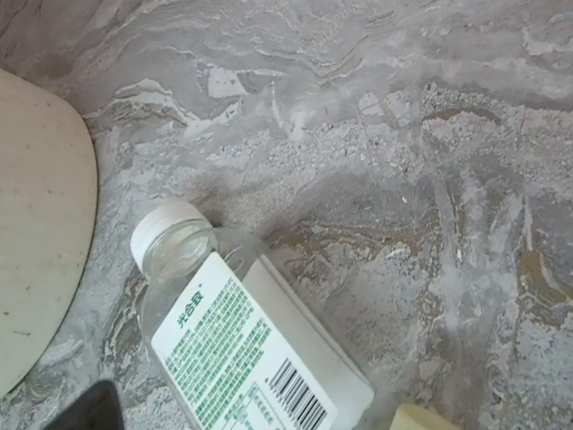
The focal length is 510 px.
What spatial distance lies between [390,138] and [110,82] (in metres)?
0.239

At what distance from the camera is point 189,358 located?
0.256 meters

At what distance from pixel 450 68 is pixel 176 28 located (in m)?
0.213

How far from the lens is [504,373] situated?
215mm

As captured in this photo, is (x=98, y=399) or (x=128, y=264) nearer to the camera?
(x=98, y=399)

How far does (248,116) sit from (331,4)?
0.082 m

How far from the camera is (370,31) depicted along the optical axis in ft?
0.916

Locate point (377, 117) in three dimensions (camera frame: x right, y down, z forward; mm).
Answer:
(49, -50, 267)

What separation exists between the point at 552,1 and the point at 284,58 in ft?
0.523

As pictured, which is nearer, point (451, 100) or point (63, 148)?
point (451, 100)

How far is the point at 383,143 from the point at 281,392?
0.119 meters

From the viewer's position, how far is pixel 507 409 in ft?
0.696

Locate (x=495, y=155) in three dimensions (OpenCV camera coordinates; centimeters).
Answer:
(9.9, -2.6, 22.8)

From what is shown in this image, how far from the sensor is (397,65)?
0.872 feet

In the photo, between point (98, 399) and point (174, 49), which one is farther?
point (174, 49)

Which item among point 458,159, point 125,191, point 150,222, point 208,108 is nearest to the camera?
point 458,159

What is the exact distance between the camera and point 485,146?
23.2 centimetres

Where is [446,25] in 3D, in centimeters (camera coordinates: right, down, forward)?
(8.5, -9.5, 25.3)

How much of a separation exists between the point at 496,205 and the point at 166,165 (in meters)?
0.215

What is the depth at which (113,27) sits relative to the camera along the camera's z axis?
415mm

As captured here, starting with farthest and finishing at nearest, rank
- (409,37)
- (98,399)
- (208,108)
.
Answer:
(208,108), (409,37), (98,399)

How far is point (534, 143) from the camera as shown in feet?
0.718

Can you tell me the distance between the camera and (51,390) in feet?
1.204
